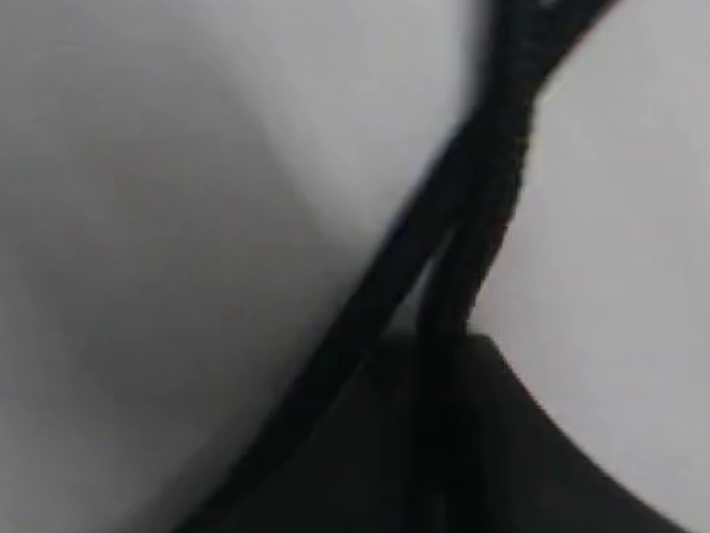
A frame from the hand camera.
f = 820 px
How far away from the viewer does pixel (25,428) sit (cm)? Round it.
12
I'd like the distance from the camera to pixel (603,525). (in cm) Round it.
7
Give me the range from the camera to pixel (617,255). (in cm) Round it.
13
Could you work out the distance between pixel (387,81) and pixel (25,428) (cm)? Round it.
7
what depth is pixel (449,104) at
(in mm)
115
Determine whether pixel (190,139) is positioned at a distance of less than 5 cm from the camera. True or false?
false
